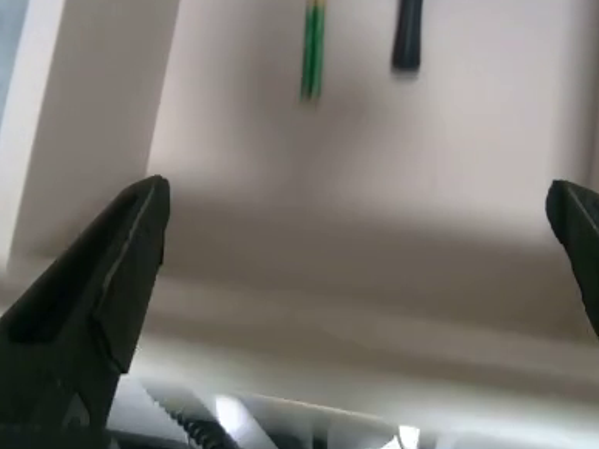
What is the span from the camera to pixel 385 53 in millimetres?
383

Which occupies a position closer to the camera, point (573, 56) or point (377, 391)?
point (377, 391)

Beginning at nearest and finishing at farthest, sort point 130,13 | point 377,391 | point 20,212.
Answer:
point 377,391 < point 20,212 < point 130,13

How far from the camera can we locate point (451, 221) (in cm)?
36.3

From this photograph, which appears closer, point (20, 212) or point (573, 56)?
point (20, 212)

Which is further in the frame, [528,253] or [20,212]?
[528,253]

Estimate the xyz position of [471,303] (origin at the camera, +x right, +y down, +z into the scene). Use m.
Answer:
(0.121, 0.055, 0.353)

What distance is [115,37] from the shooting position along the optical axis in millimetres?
313

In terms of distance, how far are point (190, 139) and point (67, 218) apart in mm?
125

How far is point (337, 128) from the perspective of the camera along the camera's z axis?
0.38 m

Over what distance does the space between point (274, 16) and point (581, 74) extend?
238mm

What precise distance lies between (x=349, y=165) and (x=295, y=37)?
0.11 m

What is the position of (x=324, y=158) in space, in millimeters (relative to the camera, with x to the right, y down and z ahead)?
(19, -50, 379)

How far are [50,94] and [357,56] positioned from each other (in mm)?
220

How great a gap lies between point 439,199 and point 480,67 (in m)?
0.11

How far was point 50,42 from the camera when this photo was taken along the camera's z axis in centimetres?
26.4

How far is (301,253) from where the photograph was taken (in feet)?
1.21

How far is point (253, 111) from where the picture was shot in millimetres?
388

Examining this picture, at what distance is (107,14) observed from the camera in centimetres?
30.2

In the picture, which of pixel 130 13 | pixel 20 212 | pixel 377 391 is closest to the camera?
pixel 377 391

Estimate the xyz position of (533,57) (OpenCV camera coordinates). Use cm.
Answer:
(17.8, -12.7, 37.0)

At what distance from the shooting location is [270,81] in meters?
0.39

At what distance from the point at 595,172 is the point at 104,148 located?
328mm
